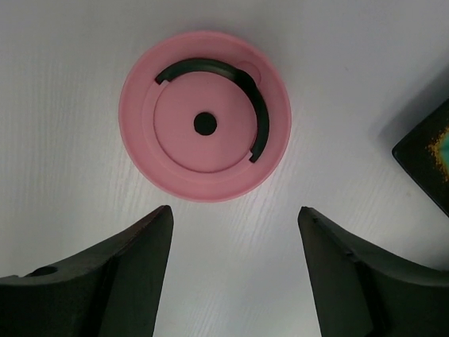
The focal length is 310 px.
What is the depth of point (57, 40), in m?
0.212
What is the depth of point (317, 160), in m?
0.250
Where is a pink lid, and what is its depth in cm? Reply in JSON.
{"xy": [204, 106], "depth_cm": 21.7}
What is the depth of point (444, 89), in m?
0.232
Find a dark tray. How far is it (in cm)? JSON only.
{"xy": [446, 153], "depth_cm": 23.7}
